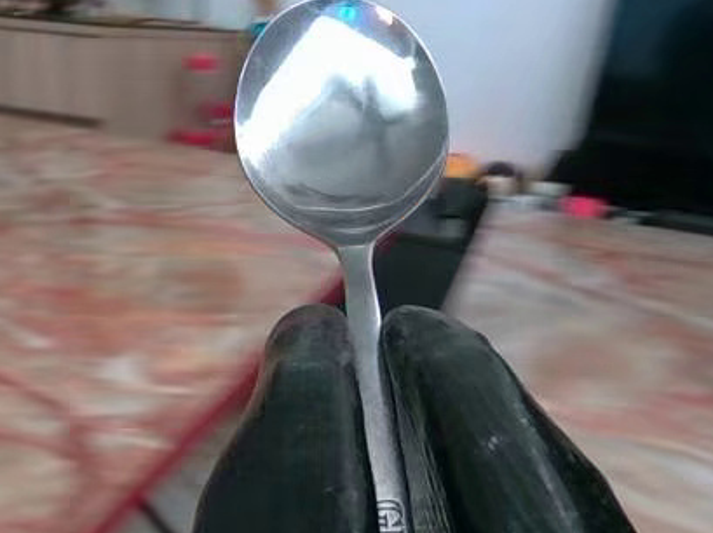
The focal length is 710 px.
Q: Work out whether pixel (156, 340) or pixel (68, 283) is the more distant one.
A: pixel (68, 283)
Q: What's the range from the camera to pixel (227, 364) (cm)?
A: 41.8 cm
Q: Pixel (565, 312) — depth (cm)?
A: 57.4 cm
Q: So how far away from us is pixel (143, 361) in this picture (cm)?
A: 40.8 cm
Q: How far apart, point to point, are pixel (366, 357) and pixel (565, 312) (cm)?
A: 50.3 cm
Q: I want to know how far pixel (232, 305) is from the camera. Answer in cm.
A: 50.4 cm
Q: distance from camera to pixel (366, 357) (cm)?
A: 9.8 cm
